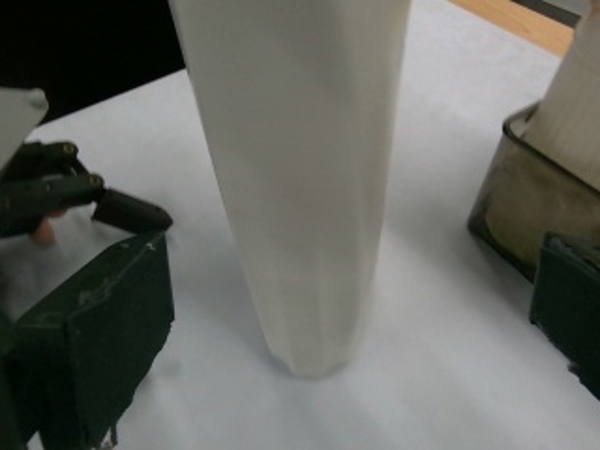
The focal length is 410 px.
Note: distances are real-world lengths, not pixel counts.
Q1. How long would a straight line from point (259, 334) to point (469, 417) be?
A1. 0.108 meters

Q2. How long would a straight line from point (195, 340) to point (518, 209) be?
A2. 0.178 meters

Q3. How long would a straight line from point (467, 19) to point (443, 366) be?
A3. 0.342 meters

